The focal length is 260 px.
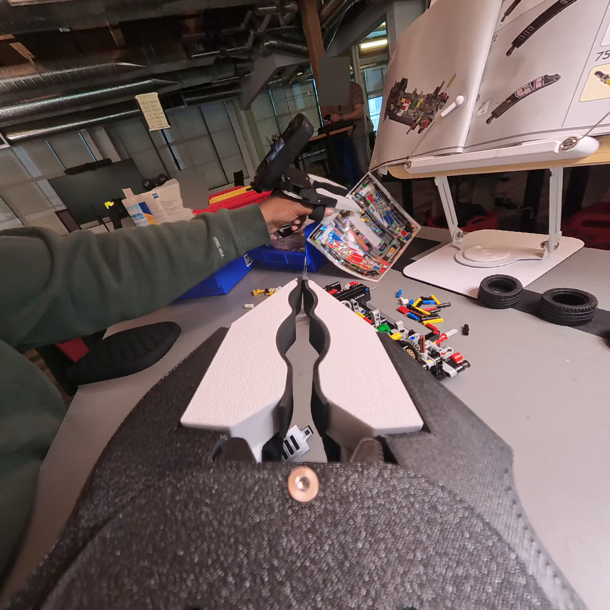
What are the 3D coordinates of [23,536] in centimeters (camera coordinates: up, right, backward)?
(-20.6, -25.1, -22.8)

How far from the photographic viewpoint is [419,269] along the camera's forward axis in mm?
440

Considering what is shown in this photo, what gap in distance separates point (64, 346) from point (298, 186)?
3.149 feet

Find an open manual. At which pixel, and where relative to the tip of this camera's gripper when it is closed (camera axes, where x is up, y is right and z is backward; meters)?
[496, 82], offset (0.244, 0.222, -0.144)

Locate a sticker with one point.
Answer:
[305,264]

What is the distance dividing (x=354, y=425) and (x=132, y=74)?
640.0 centimetres

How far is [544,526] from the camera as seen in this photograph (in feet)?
0.497

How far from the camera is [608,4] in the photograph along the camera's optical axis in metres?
0.221

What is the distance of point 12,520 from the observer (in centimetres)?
22.1

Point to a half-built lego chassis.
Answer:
(413, 336)

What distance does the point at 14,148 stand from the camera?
15.881 ft

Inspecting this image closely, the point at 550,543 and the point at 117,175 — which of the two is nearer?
the point at 550,543

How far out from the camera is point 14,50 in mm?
3549

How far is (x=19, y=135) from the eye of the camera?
4665 millimetres

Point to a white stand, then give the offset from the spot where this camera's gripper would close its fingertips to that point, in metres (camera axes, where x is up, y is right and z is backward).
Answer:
(489, 253), offset (0.068, 0.295, -0.257)

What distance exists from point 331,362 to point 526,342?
11.28 inches

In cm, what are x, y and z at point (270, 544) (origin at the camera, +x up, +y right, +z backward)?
(-3.9, -0.6, -4.2)

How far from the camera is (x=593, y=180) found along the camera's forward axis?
4.736ft

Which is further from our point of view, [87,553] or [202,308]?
[202,308]

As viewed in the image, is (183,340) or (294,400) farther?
(183,340)

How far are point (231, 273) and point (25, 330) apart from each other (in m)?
0.338
